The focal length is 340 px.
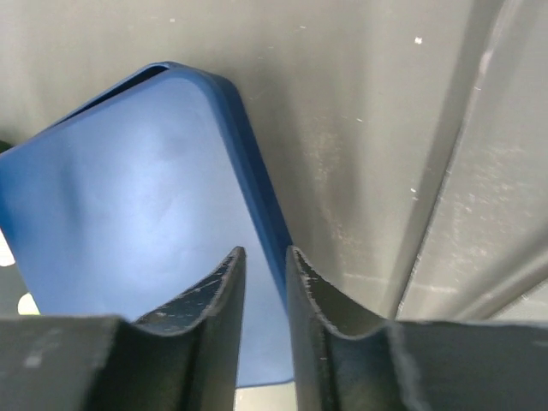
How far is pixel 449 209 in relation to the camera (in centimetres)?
19.6

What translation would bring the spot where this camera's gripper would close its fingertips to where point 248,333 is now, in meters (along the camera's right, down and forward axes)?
(-0.010, 0.050, 0.038)

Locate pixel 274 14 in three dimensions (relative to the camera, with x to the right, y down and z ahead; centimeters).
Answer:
(0.0, -12.0, 20.7)

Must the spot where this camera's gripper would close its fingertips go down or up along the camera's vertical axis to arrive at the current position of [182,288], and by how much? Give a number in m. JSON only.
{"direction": "down", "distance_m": 0.025}

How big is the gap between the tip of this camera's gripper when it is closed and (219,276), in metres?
0.046

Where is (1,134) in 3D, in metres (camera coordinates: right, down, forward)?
(-0.261, -0.071, 0.317)

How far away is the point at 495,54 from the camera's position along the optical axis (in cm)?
17.3

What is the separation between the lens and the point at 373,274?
0.722 feet

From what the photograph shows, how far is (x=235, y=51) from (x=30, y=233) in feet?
0.603

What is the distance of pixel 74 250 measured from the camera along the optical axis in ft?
0.699

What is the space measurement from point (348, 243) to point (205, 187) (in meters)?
0.104

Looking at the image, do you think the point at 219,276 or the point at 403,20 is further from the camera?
the point at 403,20

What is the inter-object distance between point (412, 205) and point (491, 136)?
5.6 centimetres

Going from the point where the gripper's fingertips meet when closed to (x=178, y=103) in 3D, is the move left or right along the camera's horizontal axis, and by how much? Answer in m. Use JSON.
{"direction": "left", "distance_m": 0.043}

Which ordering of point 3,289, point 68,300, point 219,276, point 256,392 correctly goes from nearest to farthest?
point 219,276 < point 68,300 < point 256,392 < point 3,289

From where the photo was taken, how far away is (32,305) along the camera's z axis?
345 mm

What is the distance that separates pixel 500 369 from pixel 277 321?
15.8cm

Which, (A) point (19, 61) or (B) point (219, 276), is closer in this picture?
(B) point (219, 276)

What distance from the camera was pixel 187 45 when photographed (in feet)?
0.759

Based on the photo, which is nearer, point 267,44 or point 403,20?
point 403,20

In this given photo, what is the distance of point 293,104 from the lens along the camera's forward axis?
21.5 cm

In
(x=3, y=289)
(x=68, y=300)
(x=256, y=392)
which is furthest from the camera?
(x=3, y=289)

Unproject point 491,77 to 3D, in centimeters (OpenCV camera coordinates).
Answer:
(11.5, -6.9, 17.5)

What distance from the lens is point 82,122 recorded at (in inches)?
7.32

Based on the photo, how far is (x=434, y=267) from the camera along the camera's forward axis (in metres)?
0.206

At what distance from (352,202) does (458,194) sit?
0.061m

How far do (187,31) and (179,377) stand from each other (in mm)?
238
